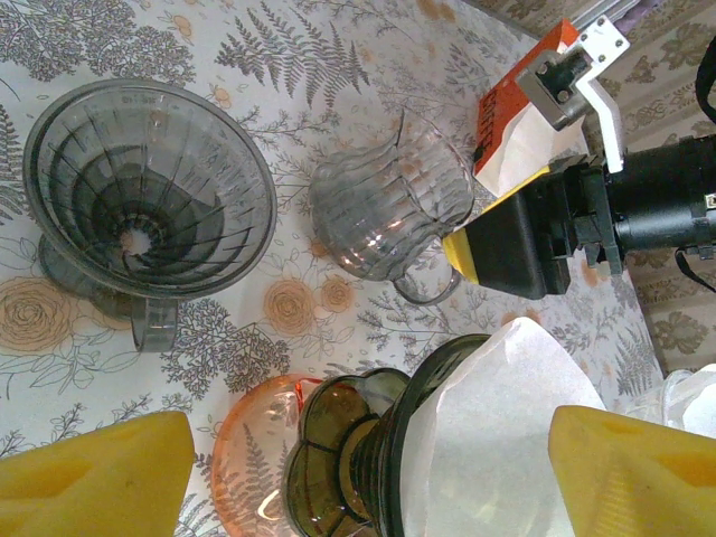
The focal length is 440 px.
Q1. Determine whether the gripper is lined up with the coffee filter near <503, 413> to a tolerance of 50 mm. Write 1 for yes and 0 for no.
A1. 0

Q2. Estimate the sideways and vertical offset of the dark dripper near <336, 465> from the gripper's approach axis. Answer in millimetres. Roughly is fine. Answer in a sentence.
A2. Aligning the claw with the dark dripper near <336, 465> in the gripper's own frame takes 14 mm to the left and 95 mm down.

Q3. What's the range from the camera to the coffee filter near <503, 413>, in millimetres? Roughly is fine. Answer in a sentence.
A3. The image puts the coffee filter near <503, 413> at a depth of 180 mm.

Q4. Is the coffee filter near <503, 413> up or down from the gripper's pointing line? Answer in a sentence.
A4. In the gripper's own frame, the vertical direction toward the coffee filter near <503, 413> is down.

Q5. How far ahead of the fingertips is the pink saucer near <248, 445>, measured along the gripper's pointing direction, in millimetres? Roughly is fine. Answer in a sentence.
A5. The gripper's remaining advance to be level with the pink saucer near <248, 445> is 121 mm.

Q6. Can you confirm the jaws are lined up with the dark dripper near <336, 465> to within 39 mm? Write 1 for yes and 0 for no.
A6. 0

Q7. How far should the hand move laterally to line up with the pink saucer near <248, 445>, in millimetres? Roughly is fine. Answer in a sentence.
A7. The TCP must translate sideways to align with the pink saucer near <248, 445>, by 71 mm to the left.

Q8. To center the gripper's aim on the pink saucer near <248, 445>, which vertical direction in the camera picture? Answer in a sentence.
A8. In the camera picture, the vertical way to aim at the pink saucer near <248, 445> is down.

